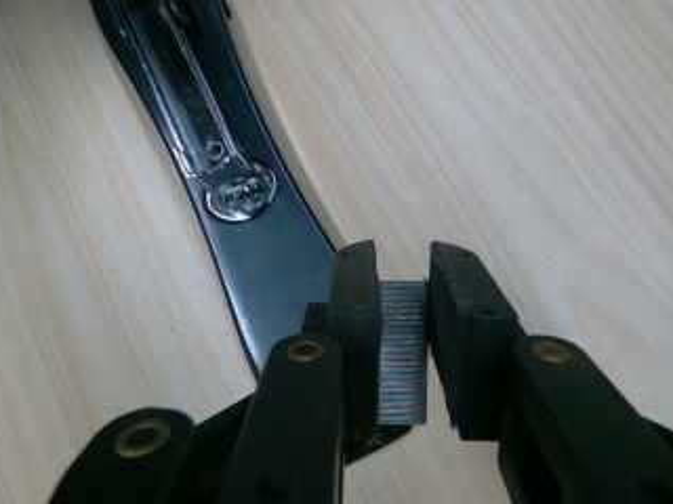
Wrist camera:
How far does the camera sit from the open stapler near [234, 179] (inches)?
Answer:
about 7.0 inches
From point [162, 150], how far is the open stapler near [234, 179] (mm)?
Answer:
about 46 millimeters
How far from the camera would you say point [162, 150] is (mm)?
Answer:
about 202 millimeters
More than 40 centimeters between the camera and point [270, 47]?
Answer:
no
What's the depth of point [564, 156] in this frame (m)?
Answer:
about 0.181 meters
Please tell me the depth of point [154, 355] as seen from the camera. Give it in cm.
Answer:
about 18.7 centimeters
